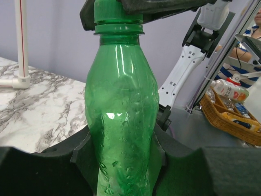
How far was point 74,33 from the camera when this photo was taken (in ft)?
2.093

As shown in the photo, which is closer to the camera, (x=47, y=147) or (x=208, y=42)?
(x=47, y=147)

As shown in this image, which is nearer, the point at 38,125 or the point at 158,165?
the point at 158,165

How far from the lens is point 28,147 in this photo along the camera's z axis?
14.93 inches

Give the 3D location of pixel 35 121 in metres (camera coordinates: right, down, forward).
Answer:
(-0.273, 0.060, 0.447)

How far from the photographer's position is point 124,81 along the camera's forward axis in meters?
0.093

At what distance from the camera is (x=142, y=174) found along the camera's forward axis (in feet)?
0.101

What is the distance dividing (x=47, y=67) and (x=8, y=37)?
180mm

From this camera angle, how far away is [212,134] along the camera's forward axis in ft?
2.262

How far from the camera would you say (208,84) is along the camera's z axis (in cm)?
68.7

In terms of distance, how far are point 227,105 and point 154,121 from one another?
925 millimetres

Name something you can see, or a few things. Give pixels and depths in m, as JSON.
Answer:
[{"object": "green bottle", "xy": [122, 106], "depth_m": 0.093}]

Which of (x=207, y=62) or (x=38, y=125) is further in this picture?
(x=207, y=62)

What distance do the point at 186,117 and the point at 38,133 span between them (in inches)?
23.50

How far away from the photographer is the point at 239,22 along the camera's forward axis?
0.522 m

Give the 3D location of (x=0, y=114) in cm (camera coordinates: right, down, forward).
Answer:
(-35.7, 3.9, 42.8)

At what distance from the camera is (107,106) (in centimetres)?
9.3

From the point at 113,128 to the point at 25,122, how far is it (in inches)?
17.46
